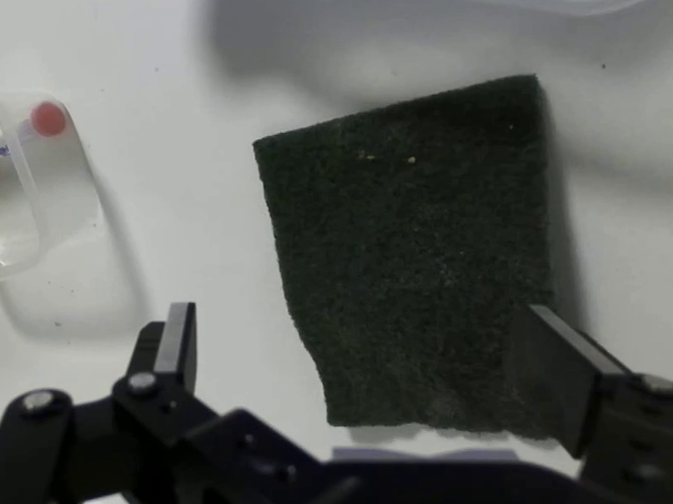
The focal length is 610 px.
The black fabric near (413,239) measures 0.125 m across.
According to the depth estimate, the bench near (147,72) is 0.316 m from the camera.
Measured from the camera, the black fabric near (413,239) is 0.245 m away.
